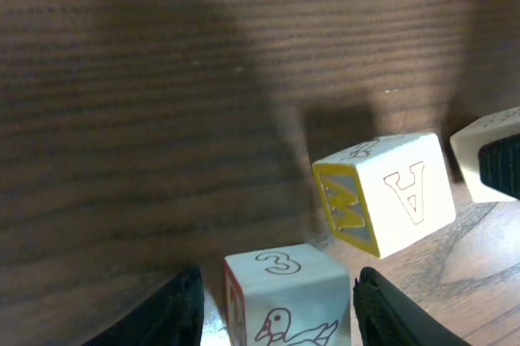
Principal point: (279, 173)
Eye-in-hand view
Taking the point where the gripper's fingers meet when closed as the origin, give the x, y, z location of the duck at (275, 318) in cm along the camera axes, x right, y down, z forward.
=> (0.0, 0.2, -1.8)
